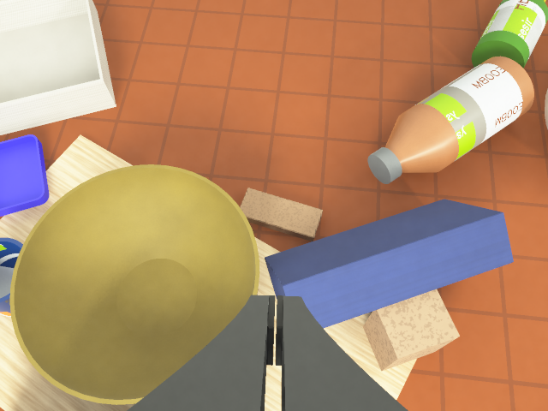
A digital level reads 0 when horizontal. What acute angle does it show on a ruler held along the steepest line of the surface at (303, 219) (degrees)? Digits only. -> 0
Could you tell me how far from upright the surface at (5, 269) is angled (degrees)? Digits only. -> 90
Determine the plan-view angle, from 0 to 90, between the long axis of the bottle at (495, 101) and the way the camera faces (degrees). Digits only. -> 57
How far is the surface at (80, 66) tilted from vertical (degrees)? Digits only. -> 90
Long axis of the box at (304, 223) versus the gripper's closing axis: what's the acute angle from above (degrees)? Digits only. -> 17
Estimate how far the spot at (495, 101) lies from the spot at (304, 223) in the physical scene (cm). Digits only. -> 19.7
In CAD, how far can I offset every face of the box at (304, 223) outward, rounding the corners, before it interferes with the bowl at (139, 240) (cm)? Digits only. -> 3.4
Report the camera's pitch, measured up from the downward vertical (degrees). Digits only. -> 26
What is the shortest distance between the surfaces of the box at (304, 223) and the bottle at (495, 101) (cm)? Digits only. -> 5.7
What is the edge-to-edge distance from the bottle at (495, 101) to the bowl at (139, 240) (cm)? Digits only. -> 13.0
